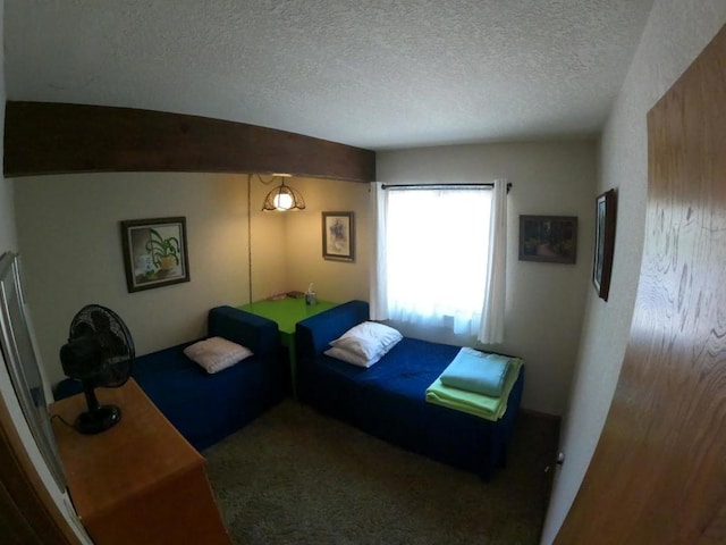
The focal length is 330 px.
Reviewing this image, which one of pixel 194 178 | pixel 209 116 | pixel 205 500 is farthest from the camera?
pixel 194 178

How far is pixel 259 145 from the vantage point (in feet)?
6.43

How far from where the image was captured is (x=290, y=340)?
313 cm

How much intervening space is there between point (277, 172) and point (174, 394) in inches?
71.4

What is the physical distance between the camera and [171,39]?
35.6 inches

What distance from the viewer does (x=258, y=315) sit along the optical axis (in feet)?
11.4

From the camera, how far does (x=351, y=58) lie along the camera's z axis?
41.8 inches

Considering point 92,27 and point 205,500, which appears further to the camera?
point 205,500

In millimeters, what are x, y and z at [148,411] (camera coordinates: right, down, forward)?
(-1050, 678, 1610)

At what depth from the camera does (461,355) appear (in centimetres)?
280

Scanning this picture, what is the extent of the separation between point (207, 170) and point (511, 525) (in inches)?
104

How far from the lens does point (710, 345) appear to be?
1.40ft

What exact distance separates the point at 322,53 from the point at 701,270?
1064mm

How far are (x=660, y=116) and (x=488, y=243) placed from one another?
215cm

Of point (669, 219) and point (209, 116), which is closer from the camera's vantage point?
point (669, 219)

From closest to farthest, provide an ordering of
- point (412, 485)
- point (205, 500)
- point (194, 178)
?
point (205, 500)
point (412, 485)
point (194, 178)

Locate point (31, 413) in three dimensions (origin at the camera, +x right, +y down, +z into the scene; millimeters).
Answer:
(-746, 317, 741)

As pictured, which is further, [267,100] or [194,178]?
[194,178]

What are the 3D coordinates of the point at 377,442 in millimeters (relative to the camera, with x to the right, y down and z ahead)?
(113, 1349, 2623)

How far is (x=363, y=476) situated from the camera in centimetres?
231

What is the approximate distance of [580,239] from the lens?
2521 millimetres

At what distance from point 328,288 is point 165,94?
2785mm

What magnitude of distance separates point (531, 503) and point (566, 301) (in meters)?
1.46
